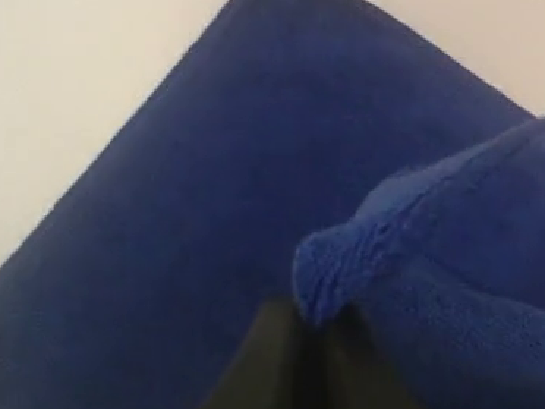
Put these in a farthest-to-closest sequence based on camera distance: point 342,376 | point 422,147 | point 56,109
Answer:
point 56,109 → point 422,147 → point 342,376

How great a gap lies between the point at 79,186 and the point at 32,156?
0.115 feet

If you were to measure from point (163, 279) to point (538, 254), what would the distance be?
0.17 meters

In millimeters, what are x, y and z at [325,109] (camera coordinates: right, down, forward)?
(25, -45, 339)

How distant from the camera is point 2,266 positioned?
0.37m

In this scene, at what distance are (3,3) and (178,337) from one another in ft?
0.71

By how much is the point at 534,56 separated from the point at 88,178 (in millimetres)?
224

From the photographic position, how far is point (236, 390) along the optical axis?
8.9 cm

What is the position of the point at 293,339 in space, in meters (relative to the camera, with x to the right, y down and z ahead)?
(0.003, 0.019, 0.102)

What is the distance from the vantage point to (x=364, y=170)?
32.9 centimetres

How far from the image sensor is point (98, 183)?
364mm

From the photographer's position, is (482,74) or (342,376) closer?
(342,376)

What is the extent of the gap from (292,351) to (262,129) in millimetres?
253

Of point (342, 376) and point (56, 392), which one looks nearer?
point (342, 376)

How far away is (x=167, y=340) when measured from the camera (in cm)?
33.7

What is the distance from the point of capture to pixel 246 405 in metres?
0.09

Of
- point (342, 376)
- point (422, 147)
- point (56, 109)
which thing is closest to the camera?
point (342, 376)

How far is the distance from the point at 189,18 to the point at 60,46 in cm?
7.3

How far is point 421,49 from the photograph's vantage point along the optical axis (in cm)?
33.7

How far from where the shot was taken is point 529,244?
29.4 centimetres

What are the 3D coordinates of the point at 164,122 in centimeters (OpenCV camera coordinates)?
(-5.4, -4.1, 36.1)

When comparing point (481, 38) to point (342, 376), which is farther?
point (481, 38)

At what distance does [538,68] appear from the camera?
1.070 feet
